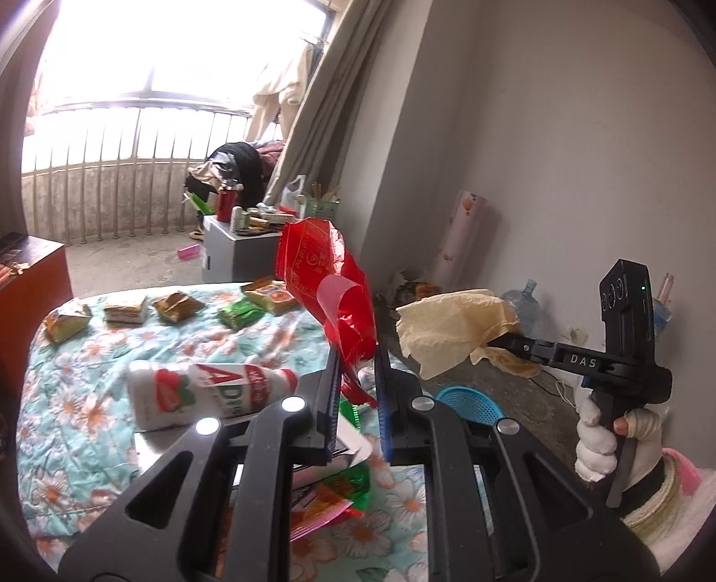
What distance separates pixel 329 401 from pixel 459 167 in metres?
1.872

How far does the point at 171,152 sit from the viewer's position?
62.51 inches

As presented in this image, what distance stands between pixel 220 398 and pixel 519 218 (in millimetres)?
1718

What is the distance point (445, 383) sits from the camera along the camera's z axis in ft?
3.933

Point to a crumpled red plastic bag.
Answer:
[326, 285]

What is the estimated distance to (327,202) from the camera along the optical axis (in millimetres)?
1358

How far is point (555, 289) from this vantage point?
1360mm

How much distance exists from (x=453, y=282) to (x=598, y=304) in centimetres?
95.4

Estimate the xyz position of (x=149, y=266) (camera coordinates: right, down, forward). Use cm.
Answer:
(-128.9, -14.0, 136.8)

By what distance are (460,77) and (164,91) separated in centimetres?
220.0

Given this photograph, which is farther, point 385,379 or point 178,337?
point 178,337

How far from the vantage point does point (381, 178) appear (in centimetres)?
132.0

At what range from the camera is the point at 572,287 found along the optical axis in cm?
128.8

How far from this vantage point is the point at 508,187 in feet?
4.727

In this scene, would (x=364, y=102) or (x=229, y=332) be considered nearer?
(x=229, y=332)

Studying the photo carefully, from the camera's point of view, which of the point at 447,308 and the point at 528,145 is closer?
the point at 447,308

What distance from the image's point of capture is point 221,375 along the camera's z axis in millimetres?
239

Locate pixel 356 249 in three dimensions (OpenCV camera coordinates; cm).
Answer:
(-0.6, -22.2, 150.4)
